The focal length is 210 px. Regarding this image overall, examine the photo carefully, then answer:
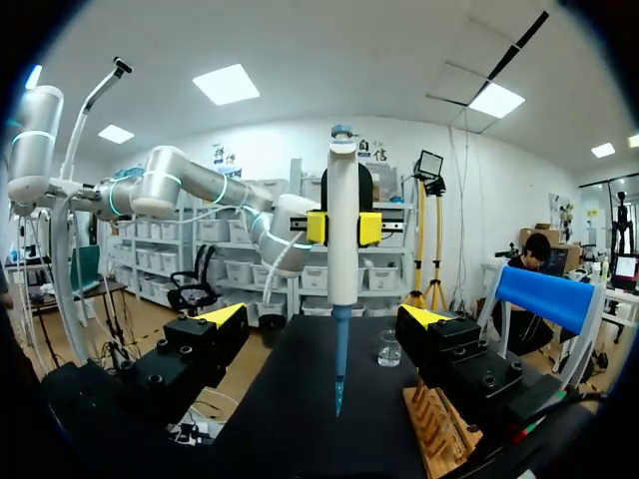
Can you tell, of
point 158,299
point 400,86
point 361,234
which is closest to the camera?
point 361,234

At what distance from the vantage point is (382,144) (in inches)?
95.02

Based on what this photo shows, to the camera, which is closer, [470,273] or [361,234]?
[361,234]

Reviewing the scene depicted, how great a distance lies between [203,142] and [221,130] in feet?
1.141

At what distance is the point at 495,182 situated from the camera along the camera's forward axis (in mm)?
2266

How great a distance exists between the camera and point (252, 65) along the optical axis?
4.727ft

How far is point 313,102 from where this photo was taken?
2177 millimetres

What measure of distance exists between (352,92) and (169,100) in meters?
2.247

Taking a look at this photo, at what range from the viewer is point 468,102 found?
65.69 inches

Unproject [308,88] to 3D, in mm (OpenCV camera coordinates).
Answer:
(-169, -1565, 1895)

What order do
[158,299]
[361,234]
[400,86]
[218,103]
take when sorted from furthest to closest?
[158,299], [218,103], [400,86], [361,234]

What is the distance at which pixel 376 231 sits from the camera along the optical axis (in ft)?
0.560

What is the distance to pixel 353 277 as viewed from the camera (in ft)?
0.512

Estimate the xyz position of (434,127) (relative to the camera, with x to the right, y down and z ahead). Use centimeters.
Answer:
(153.5, -145.7, 235.4)

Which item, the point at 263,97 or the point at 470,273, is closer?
the point at 263,97

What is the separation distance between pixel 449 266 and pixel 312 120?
2591 millimetres

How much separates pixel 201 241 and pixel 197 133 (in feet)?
6.310

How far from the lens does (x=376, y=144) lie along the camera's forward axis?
7.942ft

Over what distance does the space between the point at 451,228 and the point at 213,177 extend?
2612 mm

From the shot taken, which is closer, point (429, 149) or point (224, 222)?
point (224, 222)

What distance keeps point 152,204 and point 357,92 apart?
7.527ft

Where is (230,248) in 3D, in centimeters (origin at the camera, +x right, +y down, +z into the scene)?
(-116.0, 20.1, 243.6)

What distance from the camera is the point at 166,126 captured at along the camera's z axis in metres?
2.256
